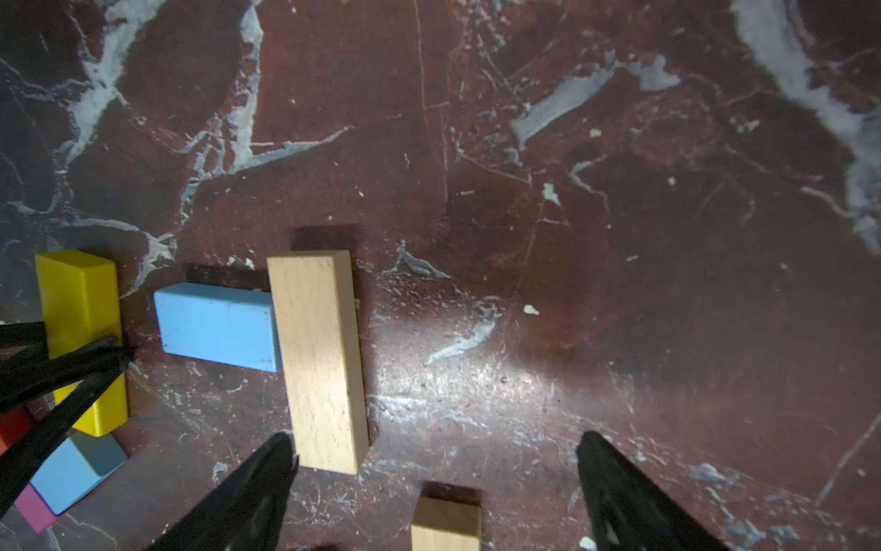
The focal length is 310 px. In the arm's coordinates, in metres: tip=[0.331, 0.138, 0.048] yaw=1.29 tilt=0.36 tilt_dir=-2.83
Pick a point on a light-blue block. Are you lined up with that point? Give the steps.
Light-blue block: at (215, 322)
Spot straight below the gripper: (454, 383)
Error right in the picture ~ -0.101 m
Error up in the picture ~ 0.023 m
Picture right, in the arm's axes = (cos(yaw), sin(yaw)) = (cos(1.29), sin(1.29)) = (0.277, 0.961)
Picture up, in the arm's axes = (-sin(yaw), cos(yaw)) = (-0.961, 0.277)
Move = error right * picture right + error up * picture up = -0.101 * (0.277, 0.961) + 0.023 * (-0.961, 0.277) = (-0.050, -0.091) m
Goal = tip + move = (0.331, 0.138) + (-0.050, -0.091) = (0.281, 0.047) m
Length of the move = sqrt((-0.050)**2 + (-0.091)**2) = 0.104 m
Lined up (within 0.02 m)? 0.104 >= 0.02, so no
